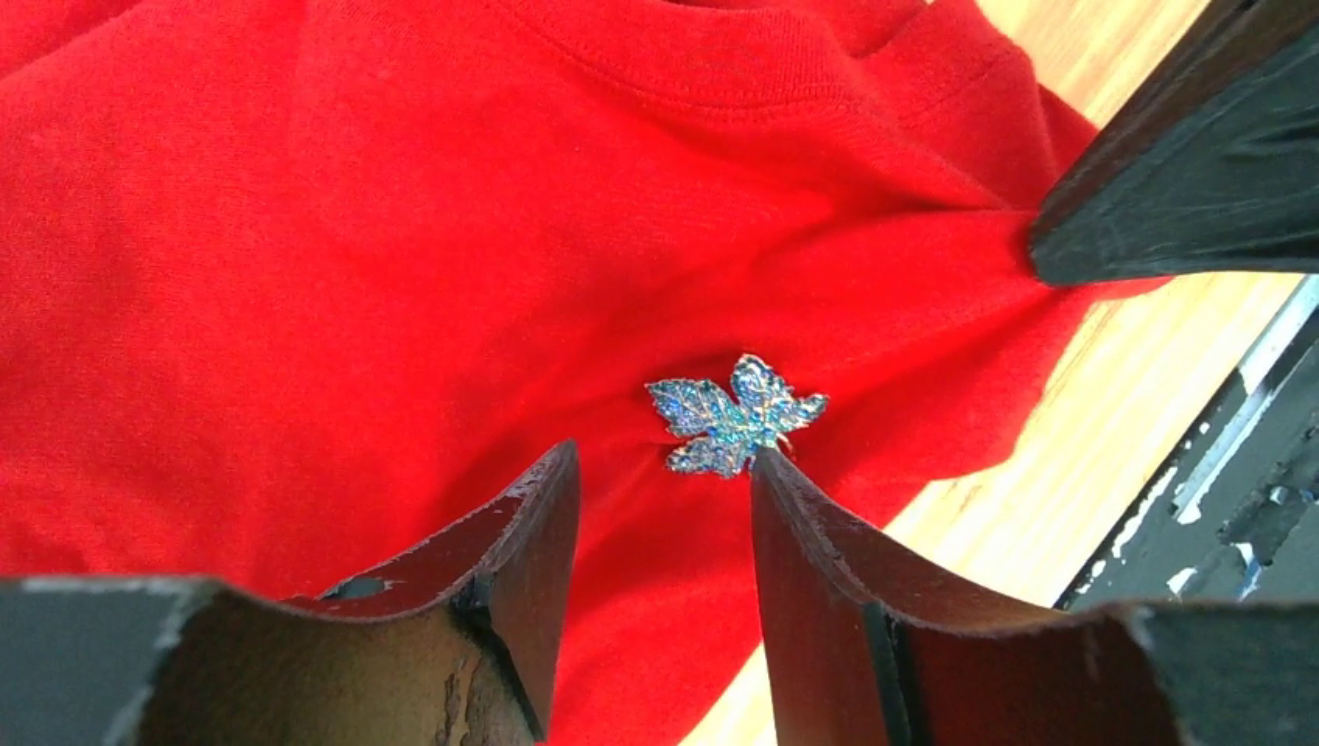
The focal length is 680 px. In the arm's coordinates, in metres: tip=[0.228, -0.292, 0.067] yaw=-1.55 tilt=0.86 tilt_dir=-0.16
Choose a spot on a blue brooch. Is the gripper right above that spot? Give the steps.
Blue brooch: at (744, 426)
Where the gripper would land: (643, 440)
Offset right in the picture ≈ 0.024 m
Offset up in the picture ≈ 0.004 m
Picture right, in the arm's axes = (cos(yaw), sin(yaw)) = (cos(-1.55), sin(-1.55)) = (0.021, -1.000)
Picture up, in the arm's axes = (-sin(yaw), cos(yaw)) = (1.000, 0.021)
Move = offset right × picture right + offset up × picture up = 0.024 × (0.021, -1.000) + 0.004 × (1.000, 0.021) = (0.005, -0.024) m
Target = tip + move = (0.228, -0.292) + (0.005, -0.024) = (0.233, -0.316) m
Distance to move = √(0.005² + (-0.024)²) = 0.025 m
Lined up (within 0.02 m)? 0.025 ≥ 0.02, so no
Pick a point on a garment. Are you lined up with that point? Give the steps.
Garment: at (400, 221)
Where the gripper would land: (643, 440)
Offset right in the picture ≈ -0.060 m
Offset up in the picture ≈ 0.053 m
Picture right, in the arm's axes = (cos(yaw), sin(yaw)) = (cos(-1.55), sin(-1.55)) = (0.021, -1.000)
Picture up, in the arm's axes = (-sin(yaw), cos(yaw)) = (1.000, 0.021)
Move = offset right × picture right + offset up × picture up = -0.060 × (0.021, -1.000) + 0.053 × (1.000, 0.021) = (0.052, 0.061) m
Target = tip + move = (0.228, -0.292) + (0.052, 0.061) = (0.280, -0.231) m
Distance to move = √(0.052² + 0.061²) = 0.080 m
Lined up (within 0.02 m)? 0.080 ≥ 0.02, so no
